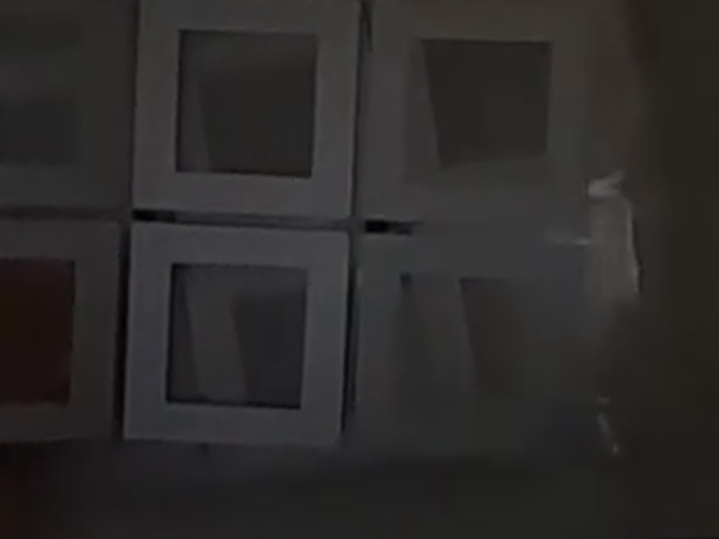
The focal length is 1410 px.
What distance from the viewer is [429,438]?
0.53 meters

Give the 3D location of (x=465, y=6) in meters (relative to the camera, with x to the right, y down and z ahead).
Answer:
(0.039, -0.097, 0.515)

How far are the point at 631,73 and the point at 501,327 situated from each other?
0.341 feet

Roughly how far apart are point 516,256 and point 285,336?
9.3 cm

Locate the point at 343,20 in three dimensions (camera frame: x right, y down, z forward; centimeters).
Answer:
(-0.6, -9.2, 52.0)

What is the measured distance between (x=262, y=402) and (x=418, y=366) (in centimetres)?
6.2

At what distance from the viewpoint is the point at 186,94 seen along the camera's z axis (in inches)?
21.04

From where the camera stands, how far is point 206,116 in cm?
53.5

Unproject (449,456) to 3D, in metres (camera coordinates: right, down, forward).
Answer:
(0.034, 0.070, 0.529)

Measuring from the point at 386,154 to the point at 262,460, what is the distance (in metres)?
0.13

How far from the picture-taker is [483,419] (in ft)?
1.72

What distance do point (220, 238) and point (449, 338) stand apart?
9.4cm

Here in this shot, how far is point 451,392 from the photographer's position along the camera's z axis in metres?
0.52

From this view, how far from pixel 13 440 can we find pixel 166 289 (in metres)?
0.08

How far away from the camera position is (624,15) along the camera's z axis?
0.51 m

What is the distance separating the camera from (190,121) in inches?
21.09

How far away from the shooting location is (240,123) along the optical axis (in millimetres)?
533

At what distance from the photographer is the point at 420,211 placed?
520 millimetres
